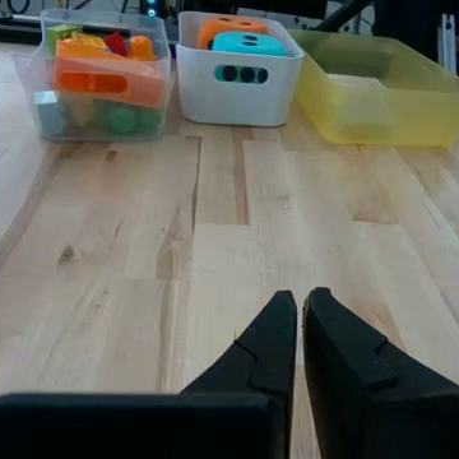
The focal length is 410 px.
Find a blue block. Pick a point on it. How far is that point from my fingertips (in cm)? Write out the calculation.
Where the fingertips would meet: at (298, 305), depth: about 11.0 cm
Blue block: at (232, 42), depth: about 45.0 cm
Forward = object depth - fingertip depth = 45.0 - 11.0 = 34.0 cm
Right of the fingertips: about -4.0 cm
Down from the fingertips: about -22.7 cm
Distance = sqrt(forward^2 + right^2 + down^2) = sqrt(34.0^2 + (-4.0)^2 + (-22.7)^2) = 41.1 cm
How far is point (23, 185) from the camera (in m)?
0.336
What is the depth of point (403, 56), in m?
0.613
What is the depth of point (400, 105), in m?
0.436
